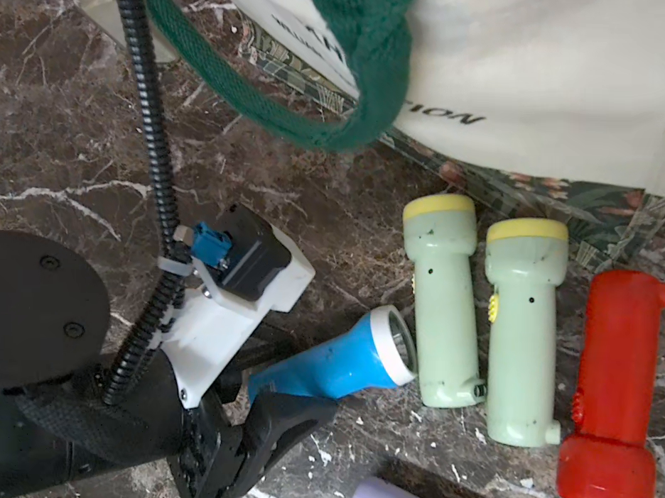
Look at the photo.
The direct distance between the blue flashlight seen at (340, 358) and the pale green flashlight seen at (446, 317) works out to 2.7 in.
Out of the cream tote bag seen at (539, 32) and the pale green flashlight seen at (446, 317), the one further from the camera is the pale green flashlight.
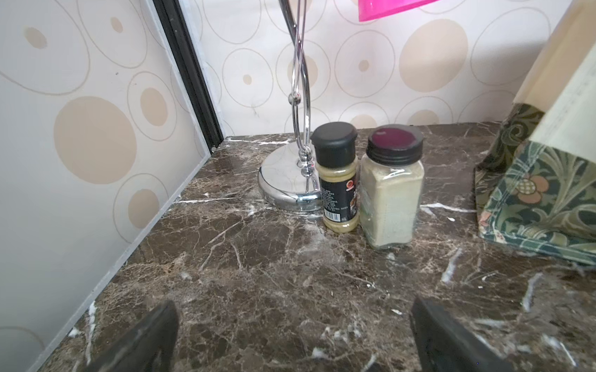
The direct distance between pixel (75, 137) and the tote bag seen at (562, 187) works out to 18.7 in.
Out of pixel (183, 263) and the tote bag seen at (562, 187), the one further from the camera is pixel (183, 263).
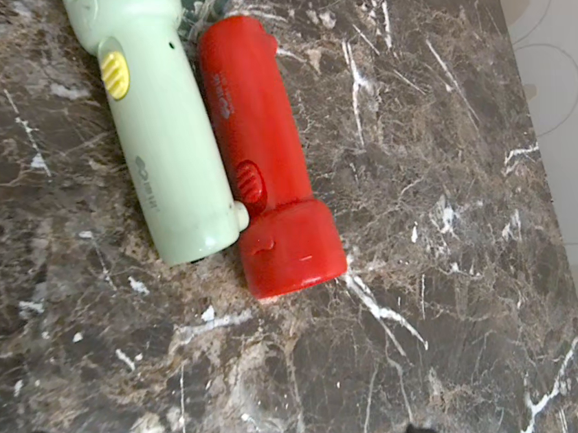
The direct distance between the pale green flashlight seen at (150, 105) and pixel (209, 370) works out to 4.3 in.
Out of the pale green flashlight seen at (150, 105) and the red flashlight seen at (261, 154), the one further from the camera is the red flashlight.
